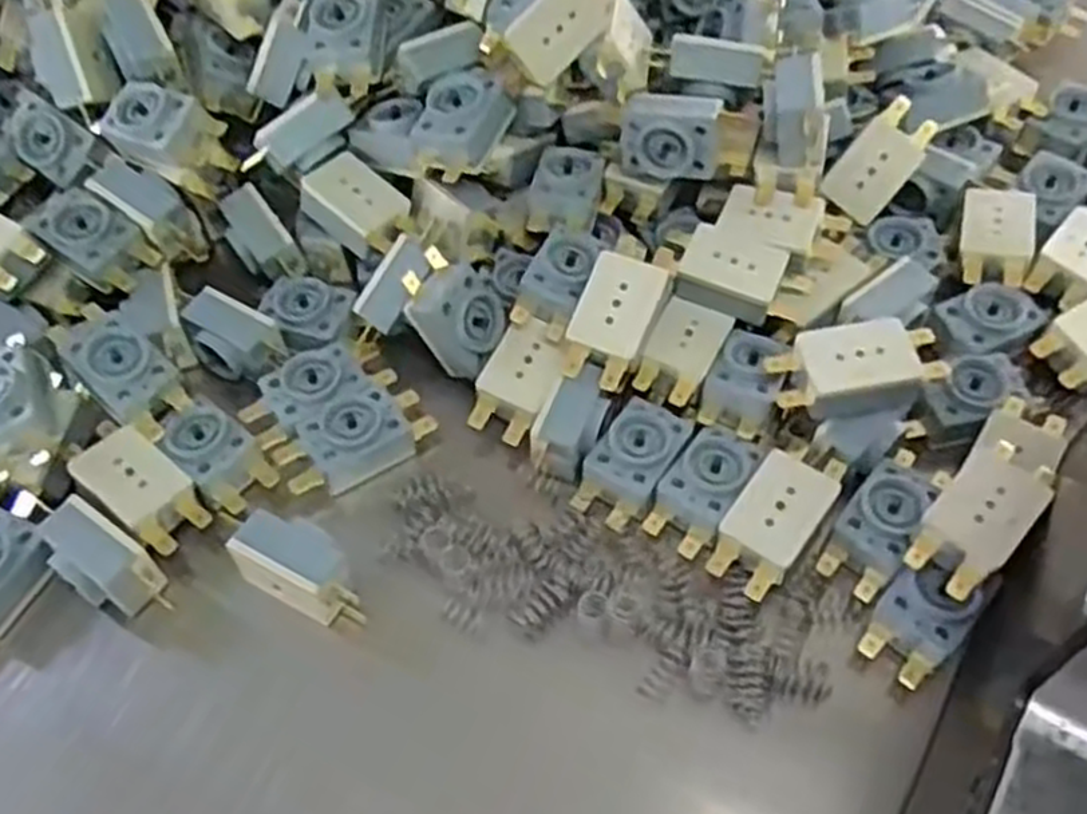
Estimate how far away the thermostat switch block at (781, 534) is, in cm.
32.9
